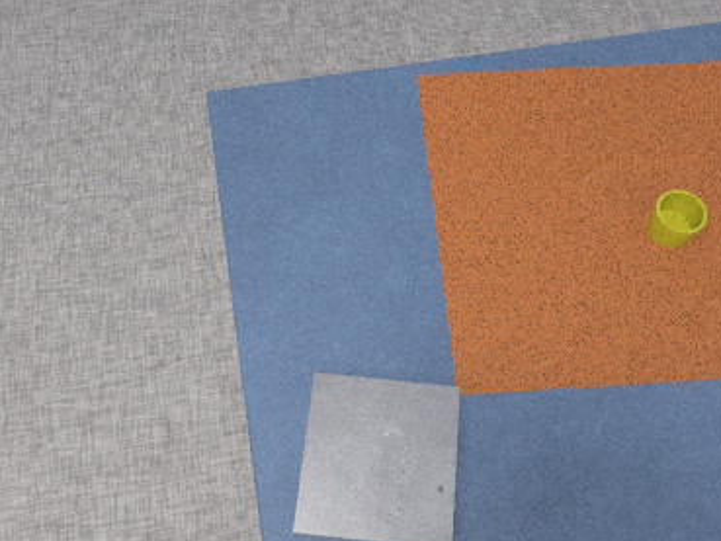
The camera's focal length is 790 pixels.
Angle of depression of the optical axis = 63 deg
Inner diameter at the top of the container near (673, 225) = 29 millimeters
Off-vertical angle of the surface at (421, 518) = 90 deg
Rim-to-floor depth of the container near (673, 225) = 21 millimeters
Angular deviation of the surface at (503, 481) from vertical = 90 deg
